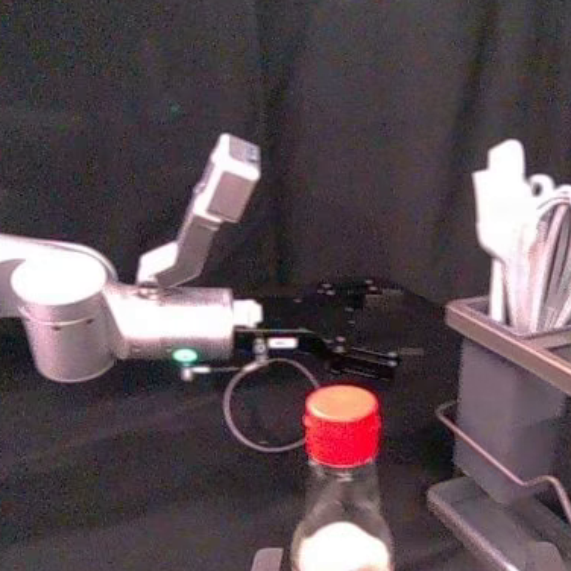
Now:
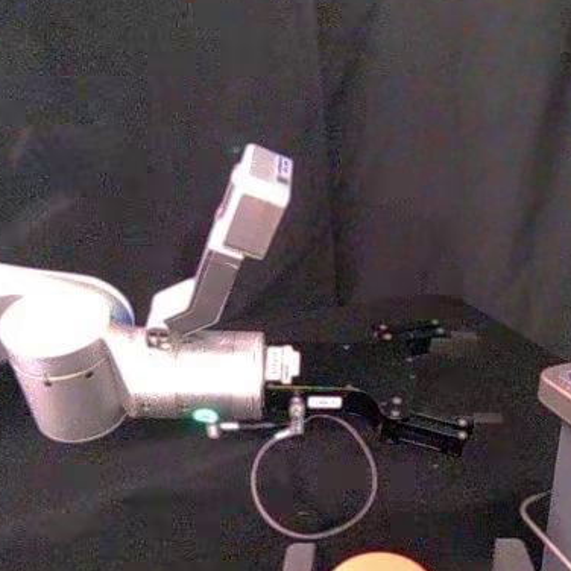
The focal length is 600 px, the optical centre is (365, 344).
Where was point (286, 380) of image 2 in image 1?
[251, 325]
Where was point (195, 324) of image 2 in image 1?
[179, 277]
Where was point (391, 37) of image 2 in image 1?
[323, 45]
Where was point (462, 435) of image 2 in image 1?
[393, 363]
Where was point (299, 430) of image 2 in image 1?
[263, 363]
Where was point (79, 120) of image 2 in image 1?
[39, 113]
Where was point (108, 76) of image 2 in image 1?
[67, 73]
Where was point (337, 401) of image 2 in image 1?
[292, 342]
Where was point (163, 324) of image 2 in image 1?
[153, 277]
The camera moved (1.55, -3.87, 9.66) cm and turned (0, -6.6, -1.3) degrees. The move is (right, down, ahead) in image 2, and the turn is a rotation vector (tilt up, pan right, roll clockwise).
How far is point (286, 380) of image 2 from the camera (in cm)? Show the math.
Match in image 1: (251, 325)
Lens distortion: small
With the camera's turn undone = (251, 325) rotated by (0, 6.6, 1.3) degrees = (322, 324)
Parallax in y = 324 - 380 = -56 px
Pixels from centre = 324 - 344 = -20 px
Depth = (focal length * move down - pixels from centre * move ahead) / parallax = (600 * (-3.87) - (-20) * 9.66) / (-56) = (-2322 - (-193.2)) / (-56) = -2128.8 / (-56) = 38.0 cm
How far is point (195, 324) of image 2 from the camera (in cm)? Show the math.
Match in image 1: (179, 277)
Lens distortion: small
With the camera's turn undone = (179, 277) rotated by (0, 6.6, 1.3) degrees = (254, 276)
Parallax in x = 254 - 195 = 59 px
Pixels from centre = 254 - 365 = -111 px
Depth = (focal length * move right - pixels from centre * move ahead) / parallax = (600 * 1.55 - (-111) * 9.66) / 59 = (930 - (-1072.26)) / 59 = 2002.26 / 59 = 33.9 cm
